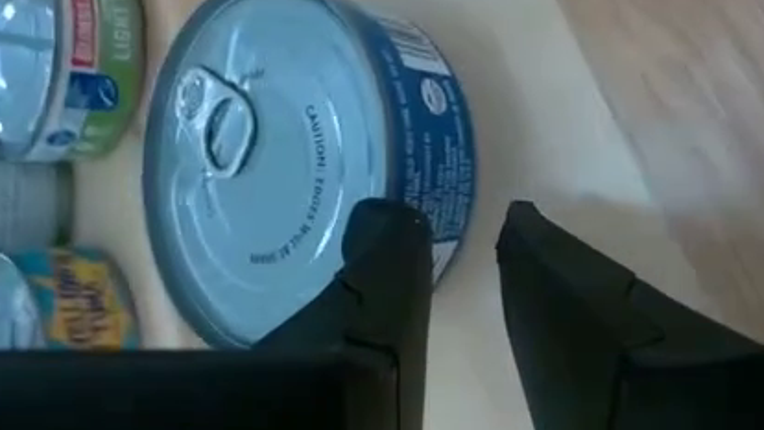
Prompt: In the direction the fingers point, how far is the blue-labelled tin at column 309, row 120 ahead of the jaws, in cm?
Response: roughly 1.8 centimetres

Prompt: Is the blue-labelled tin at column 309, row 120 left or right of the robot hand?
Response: left

